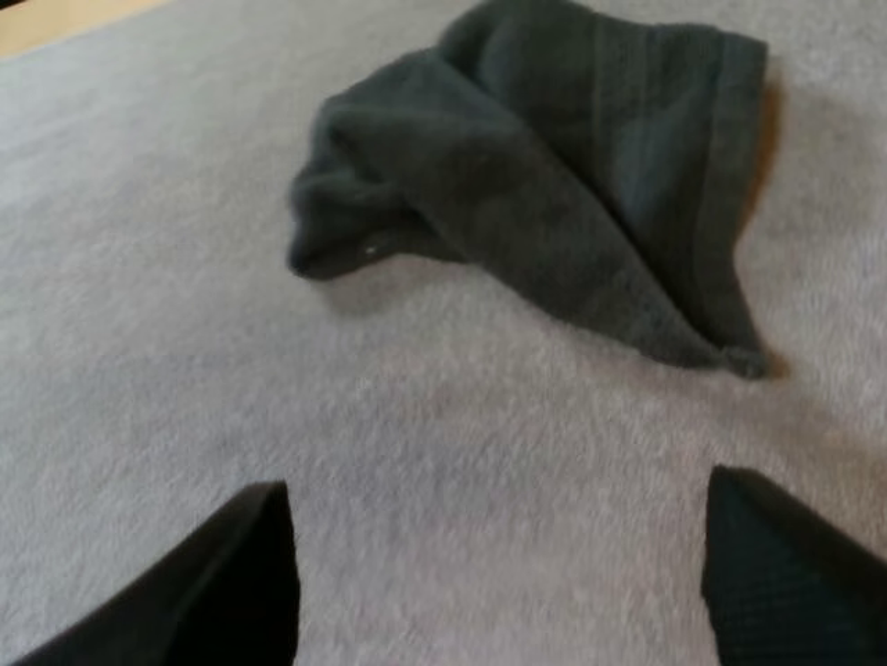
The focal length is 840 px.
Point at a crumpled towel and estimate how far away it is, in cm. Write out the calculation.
Position in the image: (555, 207)
Edges: (314, 127), (744, 205)
Apparent span = √((744 - 314)² + (205 - 127)²) = 437 px
Physical span ≈ 19.8 cm
Depth = focal length × physical span / apparent span = 840 × 19.8 / 437 = 38.1 cm
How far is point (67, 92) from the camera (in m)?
0.577
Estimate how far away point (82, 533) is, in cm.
40.9
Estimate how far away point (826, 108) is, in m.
0.361
